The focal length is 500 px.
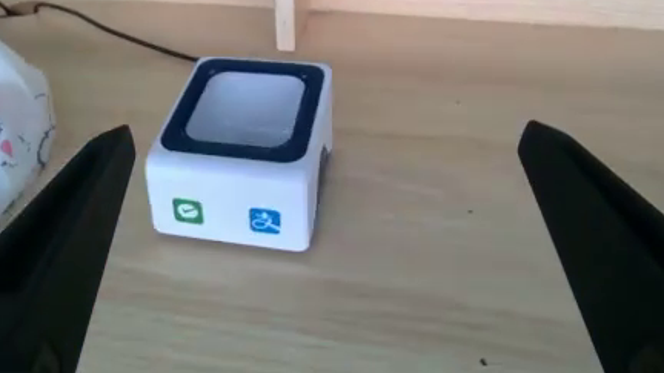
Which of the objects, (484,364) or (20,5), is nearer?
(484,364)

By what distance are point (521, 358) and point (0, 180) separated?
0.297m

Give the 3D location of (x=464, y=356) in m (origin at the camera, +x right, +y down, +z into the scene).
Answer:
(0.061, 0.079, 0.240)

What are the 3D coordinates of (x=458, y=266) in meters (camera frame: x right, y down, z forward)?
(0.067, 0.044, 0.279)

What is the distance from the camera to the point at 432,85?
417mm

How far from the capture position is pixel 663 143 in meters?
0.371

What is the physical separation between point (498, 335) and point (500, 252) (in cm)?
5.3

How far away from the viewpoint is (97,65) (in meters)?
0.442

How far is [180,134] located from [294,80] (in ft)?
0.251

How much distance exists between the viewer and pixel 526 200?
1.048ft

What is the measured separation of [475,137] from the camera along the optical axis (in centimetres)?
36.6

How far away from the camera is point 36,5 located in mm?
547

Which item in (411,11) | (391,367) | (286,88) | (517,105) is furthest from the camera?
(411,11)

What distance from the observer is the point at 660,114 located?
39.7 cm

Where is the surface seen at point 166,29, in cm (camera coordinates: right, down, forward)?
(-17.1, -16.1, 49.4)

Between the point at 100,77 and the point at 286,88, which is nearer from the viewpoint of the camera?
the point at 286,88

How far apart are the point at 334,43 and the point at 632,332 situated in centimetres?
41.5

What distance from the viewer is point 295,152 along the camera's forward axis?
255 mm

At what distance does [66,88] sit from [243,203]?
26.7 centimetres

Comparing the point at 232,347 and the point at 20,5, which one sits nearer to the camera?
the point at 232,347

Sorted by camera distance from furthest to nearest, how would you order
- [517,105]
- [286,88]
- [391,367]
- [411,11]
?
1. [411,11]
2. [517,105]
3. [286,88]
4. [391,367]

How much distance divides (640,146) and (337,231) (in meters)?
0.233

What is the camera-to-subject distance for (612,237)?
96 millimetres
